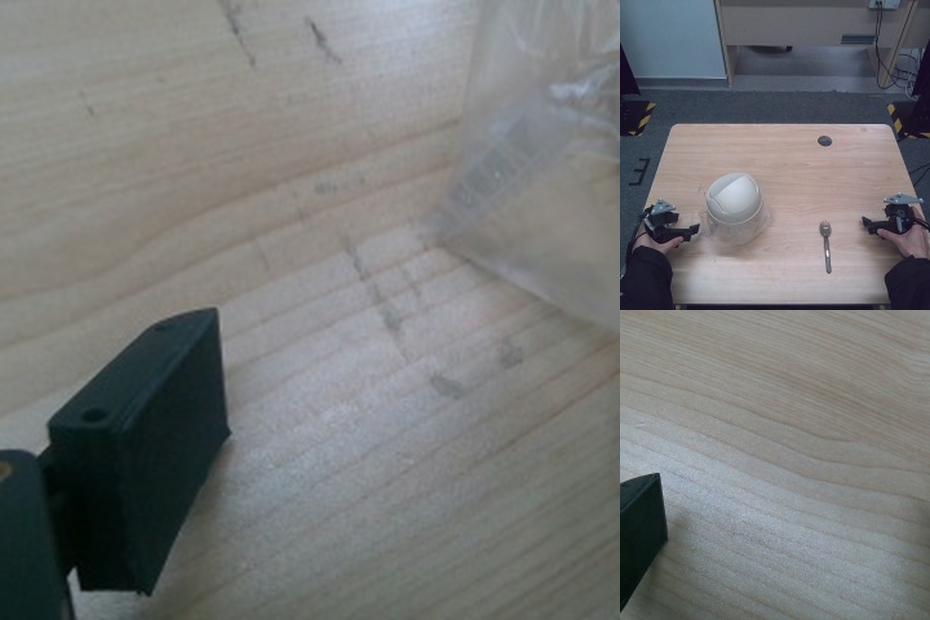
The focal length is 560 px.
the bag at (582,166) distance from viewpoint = 140 mm
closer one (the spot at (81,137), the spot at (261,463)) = the spot at (261,463)
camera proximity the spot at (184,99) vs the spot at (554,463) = the spot at (554,463)
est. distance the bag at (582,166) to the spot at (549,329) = 49 mm
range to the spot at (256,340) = 122 mm
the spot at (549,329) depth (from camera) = 123 mm
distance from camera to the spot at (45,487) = 64 mm
